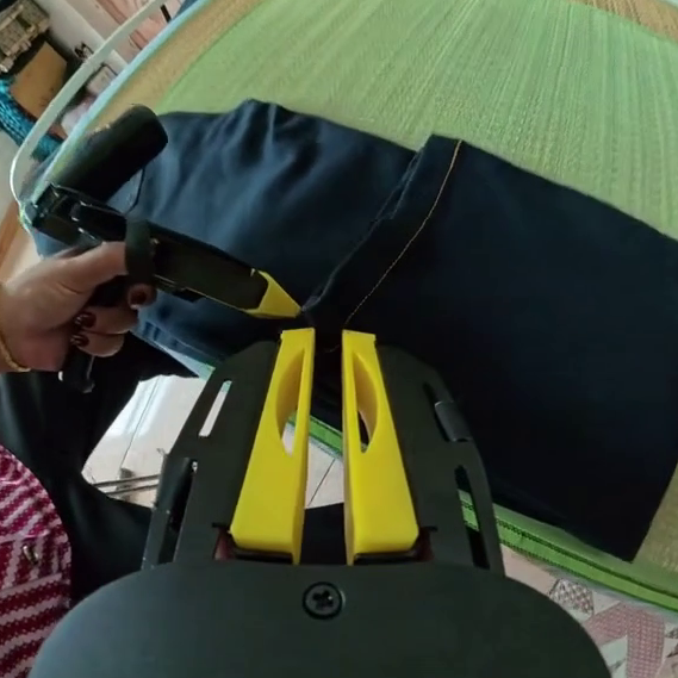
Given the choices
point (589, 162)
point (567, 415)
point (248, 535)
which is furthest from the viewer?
point (589, 162)

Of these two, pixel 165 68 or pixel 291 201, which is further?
pixel 165 68

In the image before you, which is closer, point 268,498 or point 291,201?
point 268,498

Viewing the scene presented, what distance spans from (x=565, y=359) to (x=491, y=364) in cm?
6.5

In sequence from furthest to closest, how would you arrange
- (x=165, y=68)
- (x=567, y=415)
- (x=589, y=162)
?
(x=165, y=68) → (x=589, y=162) → (x=567, y=415)

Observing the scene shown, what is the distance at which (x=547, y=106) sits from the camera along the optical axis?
13.50 inches

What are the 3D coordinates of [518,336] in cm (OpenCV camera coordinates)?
(15.0, -0.2, 25.8)

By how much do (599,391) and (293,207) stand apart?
34.3cm

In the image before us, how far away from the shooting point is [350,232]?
1.071ft

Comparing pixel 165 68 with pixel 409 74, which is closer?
pixel 409 74

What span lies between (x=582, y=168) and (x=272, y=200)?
376 mm

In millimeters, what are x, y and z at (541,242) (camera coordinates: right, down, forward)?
(190, -90, 276)

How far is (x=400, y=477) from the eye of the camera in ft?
0.237

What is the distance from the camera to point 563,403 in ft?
0.762

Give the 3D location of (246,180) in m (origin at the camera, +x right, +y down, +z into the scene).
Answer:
(-0.114, -0.196, 0.379)

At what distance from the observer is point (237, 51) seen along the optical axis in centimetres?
57.1

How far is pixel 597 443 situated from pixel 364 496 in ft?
0.828

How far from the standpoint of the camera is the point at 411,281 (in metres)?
0.293

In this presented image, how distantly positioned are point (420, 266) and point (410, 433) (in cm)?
23.8

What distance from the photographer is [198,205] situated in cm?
39.7

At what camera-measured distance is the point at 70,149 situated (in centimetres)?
67.4

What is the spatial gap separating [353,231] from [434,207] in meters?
0.084

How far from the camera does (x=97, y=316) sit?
17.8 centimetres
